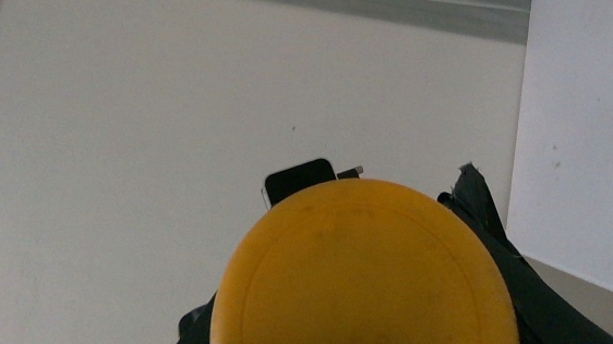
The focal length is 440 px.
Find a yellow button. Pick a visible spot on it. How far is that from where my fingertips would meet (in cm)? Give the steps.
Where the fingertips would meet: at (345, 211), depth ≈ 10.0 cm
Yellow button: at (358, 277), depth ≈ 6.2 cm
Ahead = object depth - fingertip depth = 6.2 - 10.0 = -3.8 cm
Right of the fingertips ≈ -0.1 cm
Down from the fingertips ≈ 0.1 cm
Total distance = √(ahead² + right² + down²) = √((-3.8)² + (-0.1)² + 0.1²) = 3.8 cm
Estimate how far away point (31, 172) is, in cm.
83.2
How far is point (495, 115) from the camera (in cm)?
81.0
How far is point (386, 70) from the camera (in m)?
0.827
